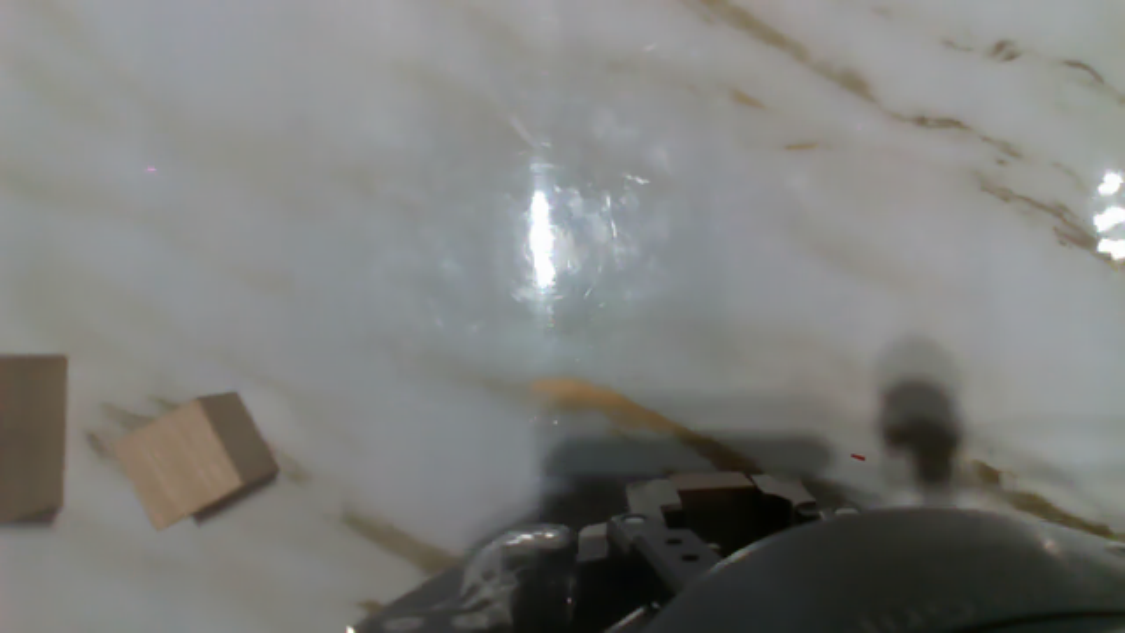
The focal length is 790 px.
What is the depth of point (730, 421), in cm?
26.8
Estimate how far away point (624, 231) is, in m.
0.269
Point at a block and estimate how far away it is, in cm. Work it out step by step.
Pixel: (197, 458)
Edge pixels: (172, 412), (220, 505)
Size in pixels = √((220 - 172)² + (505 - 412)²) = 105 px
Real size ≈ 3.1 cm
Distance from the camera = focal length × real size / size in pixels = 790 × 3.1 / 105 = 23.3 cm
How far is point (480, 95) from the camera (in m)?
0.270
